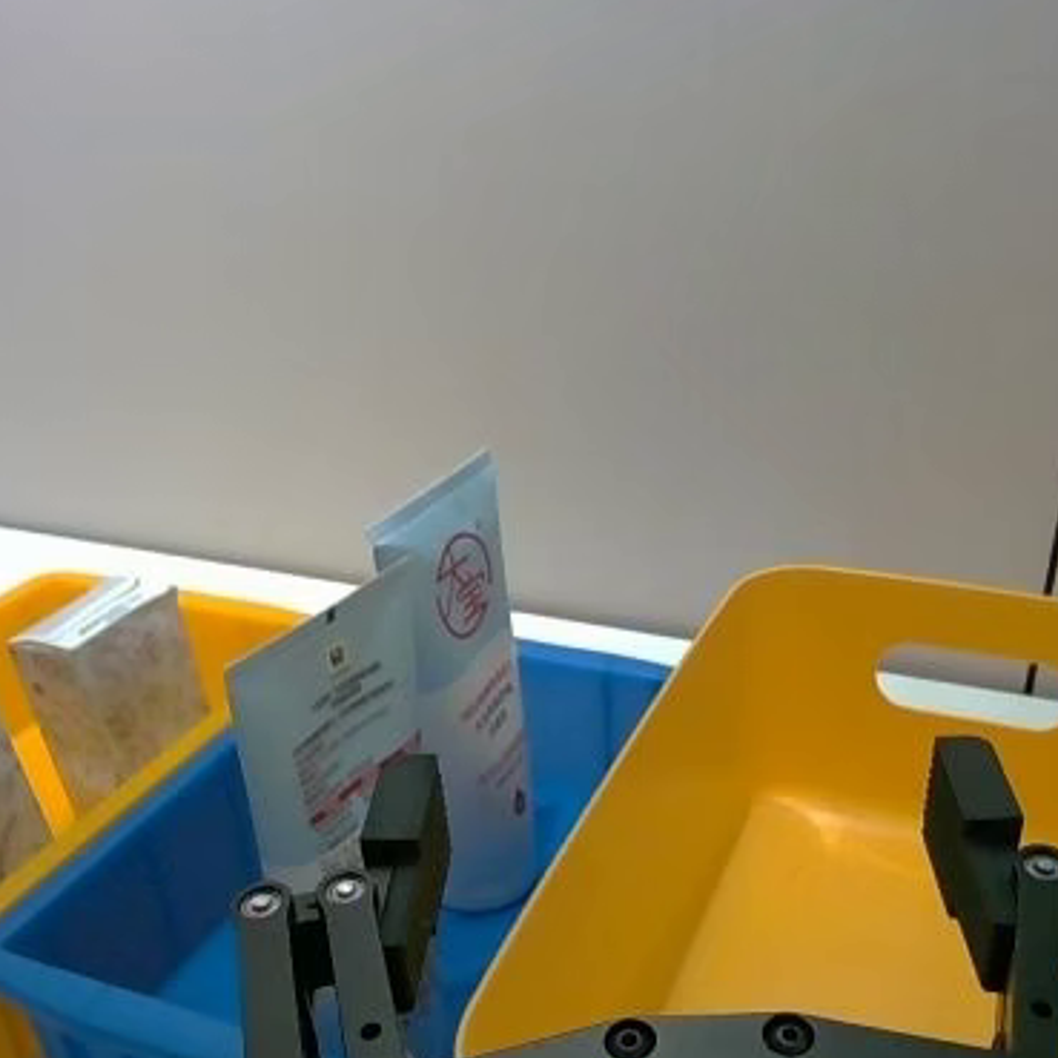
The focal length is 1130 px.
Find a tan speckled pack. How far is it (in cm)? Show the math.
Position in the image: (107, 692)
Opposite edges: (37, 722), (194, 653)
Size in the image = sqrt((194 - 37)^2 + (722 - 653)^2) = 171 px
Actual size: about 6.7 cm
Distance = focal length * actual size / size in the image = 1130 * 6.7 / 171 = 44.3 cm
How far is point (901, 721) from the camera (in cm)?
48.1
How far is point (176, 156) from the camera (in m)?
0.609
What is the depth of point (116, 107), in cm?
60.5
